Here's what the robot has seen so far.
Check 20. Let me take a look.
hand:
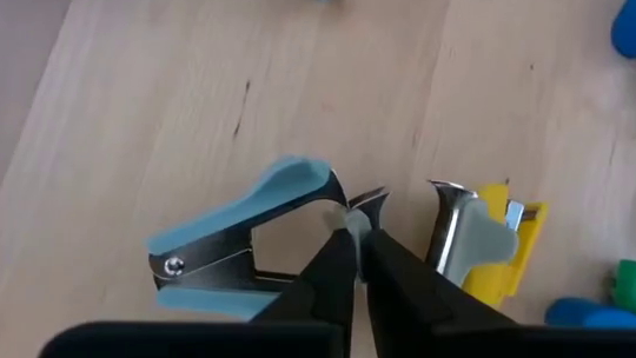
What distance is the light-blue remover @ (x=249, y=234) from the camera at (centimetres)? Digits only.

12.0

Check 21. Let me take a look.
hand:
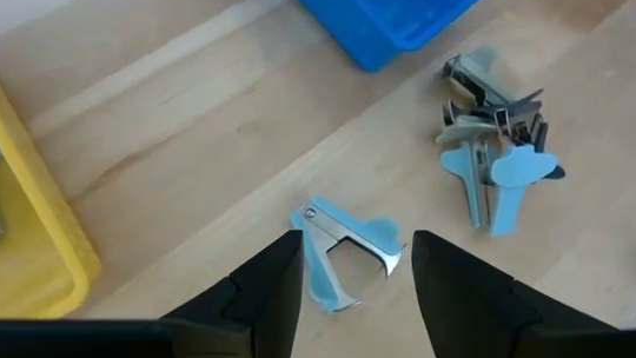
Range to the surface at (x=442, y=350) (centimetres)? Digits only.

8.6

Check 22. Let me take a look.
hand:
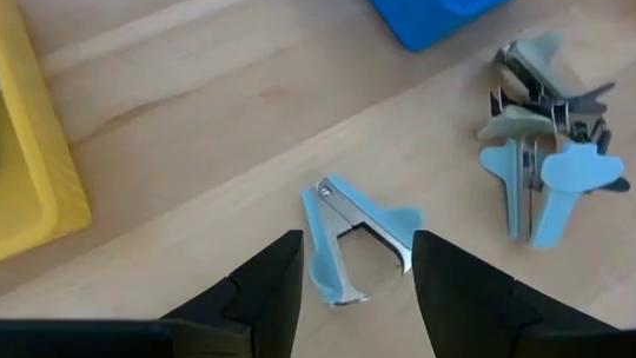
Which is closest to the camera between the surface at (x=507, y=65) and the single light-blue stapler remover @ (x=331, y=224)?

single light-blue stapler remover @ (x=331, y=224)

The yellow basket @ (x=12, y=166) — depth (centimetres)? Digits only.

16.6

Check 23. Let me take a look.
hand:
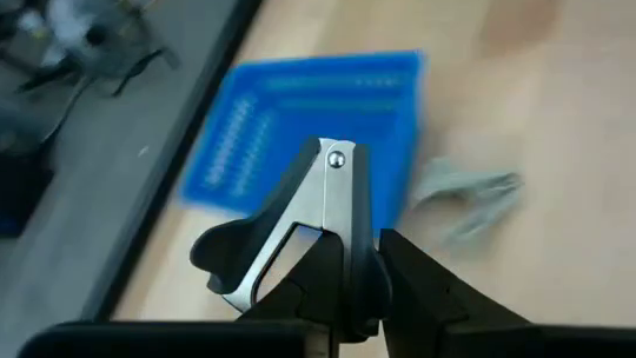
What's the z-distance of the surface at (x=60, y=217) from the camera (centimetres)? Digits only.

206.1

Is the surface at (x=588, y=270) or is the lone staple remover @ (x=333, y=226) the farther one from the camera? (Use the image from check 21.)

surface at (x=588, y=270)

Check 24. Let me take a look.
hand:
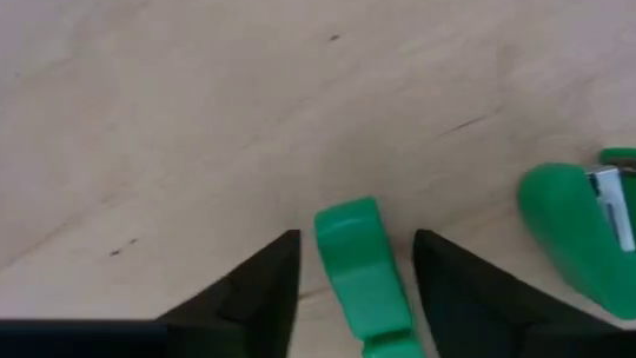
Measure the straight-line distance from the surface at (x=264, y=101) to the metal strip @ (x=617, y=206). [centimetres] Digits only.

9.7

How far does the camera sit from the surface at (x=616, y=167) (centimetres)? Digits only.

9.5

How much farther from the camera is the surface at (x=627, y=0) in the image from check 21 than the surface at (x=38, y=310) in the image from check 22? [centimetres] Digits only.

12.0

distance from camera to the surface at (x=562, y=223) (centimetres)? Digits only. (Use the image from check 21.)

23.0

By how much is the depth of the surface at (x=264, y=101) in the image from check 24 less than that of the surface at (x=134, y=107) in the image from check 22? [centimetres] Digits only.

6.8

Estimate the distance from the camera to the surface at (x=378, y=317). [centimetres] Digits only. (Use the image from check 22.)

17.4

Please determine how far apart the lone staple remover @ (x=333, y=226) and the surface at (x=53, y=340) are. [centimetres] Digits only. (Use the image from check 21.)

15.9

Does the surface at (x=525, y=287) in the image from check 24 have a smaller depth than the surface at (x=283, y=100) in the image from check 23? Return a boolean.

True

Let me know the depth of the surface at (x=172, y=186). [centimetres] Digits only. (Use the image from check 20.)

13.8

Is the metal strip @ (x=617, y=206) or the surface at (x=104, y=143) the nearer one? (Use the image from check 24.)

metal strip @ (x=617, y=206)

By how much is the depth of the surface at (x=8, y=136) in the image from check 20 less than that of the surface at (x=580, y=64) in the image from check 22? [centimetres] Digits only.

8.1

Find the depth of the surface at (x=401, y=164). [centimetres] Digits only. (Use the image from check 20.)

14.1

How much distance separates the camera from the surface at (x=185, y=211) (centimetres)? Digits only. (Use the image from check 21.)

19.3

